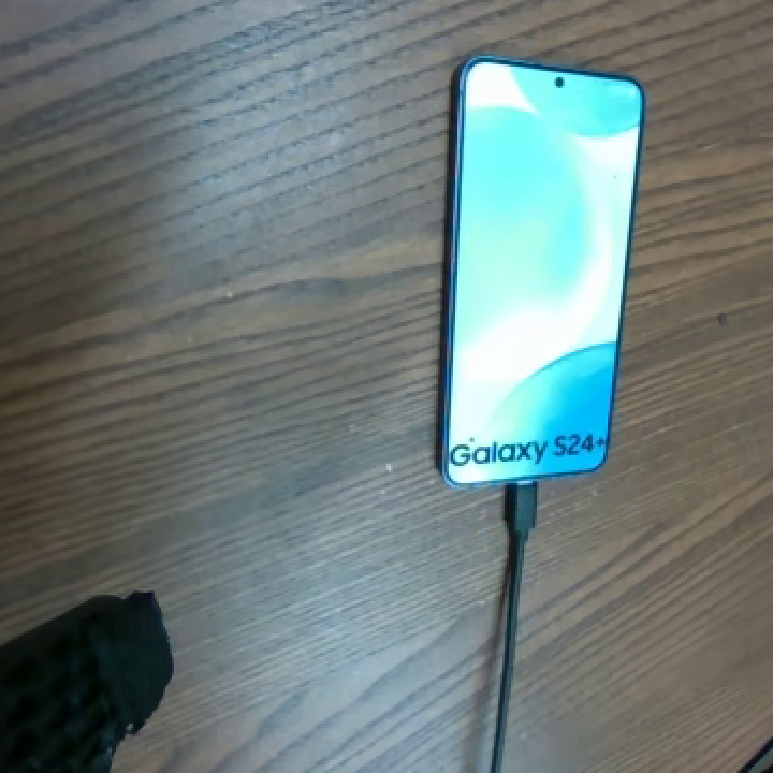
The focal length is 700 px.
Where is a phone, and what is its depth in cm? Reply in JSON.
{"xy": [548, 119], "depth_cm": 24.9}
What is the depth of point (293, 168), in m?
0.23
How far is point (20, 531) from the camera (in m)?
0.22
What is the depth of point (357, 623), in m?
0.28
